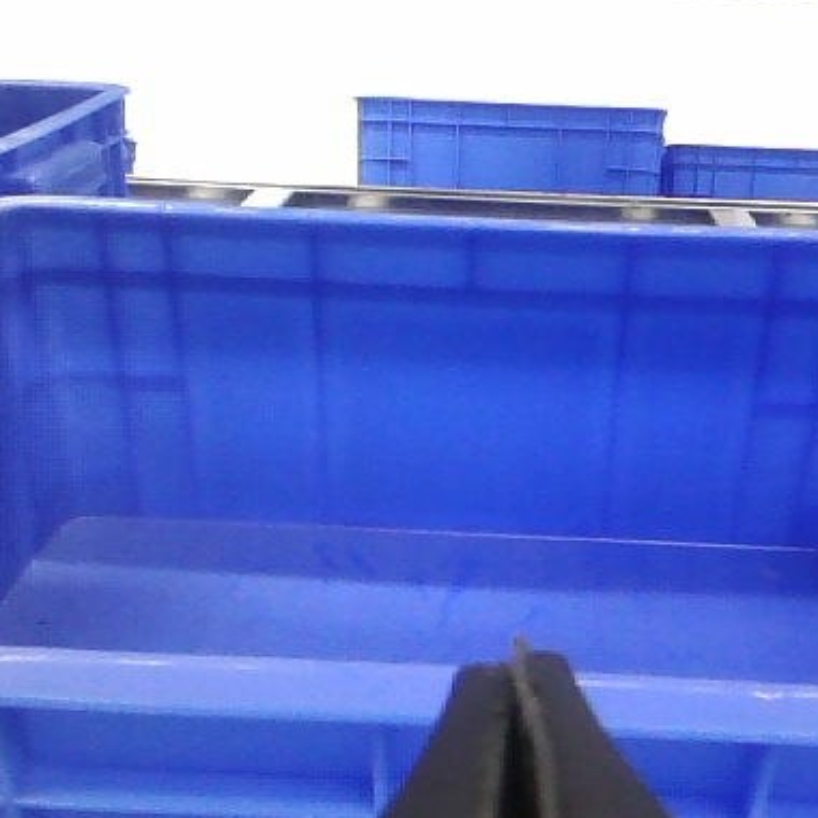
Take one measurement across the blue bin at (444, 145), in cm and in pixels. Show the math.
Actual span: about 42.3 cm
Edge pixels: (361, 140), (662, 153)
Apparent span = sqrt((662 - 361)^2 + (153 - 140)^2) = 301 px
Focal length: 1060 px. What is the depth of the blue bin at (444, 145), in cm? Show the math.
Distance = focal length * actual span / apparent span = 1060 * 42.3 / 301 = 149.0 cm
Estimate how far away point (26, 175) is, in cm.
59.3
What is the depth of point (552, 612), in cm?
47.8
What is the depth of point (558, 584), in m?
0.496
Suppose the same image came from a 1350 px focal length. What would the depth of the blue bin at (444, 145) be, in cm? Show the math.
Distance = focal length * actual span / apparent span = 1350 * 42.3 / 301 = 189.7 cm
